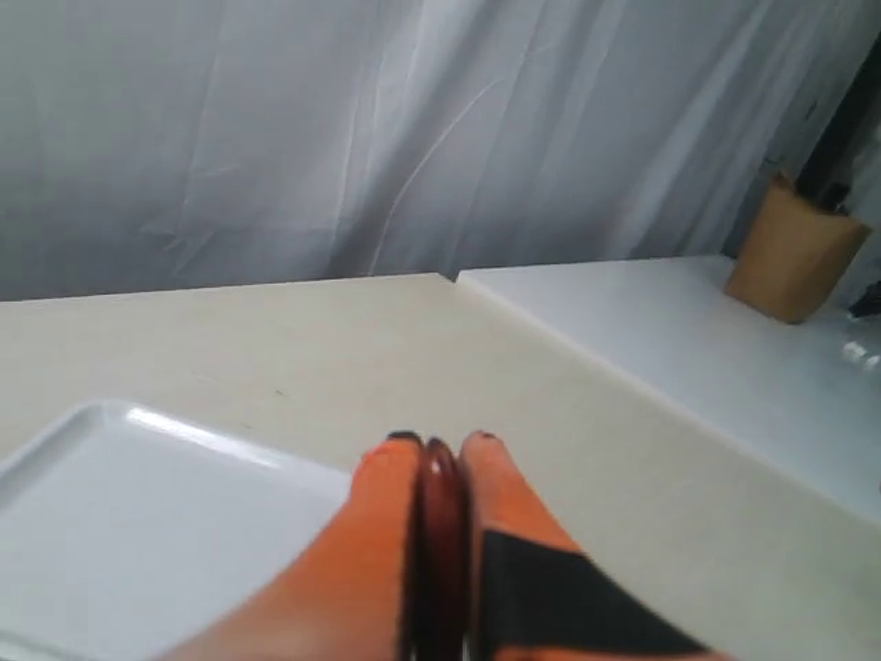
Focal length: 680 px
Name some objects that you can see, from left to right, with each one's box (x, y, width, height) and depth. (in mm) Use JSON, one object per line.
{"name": "white tray", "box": [0, 402, 350, 259], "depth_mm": 362}
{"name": "gray plastic curtain", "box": [0, 0, 881, 299], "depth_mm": 666}
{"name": "brown cardboard box", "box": [724, 175, 147, 149], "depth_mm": 1403}

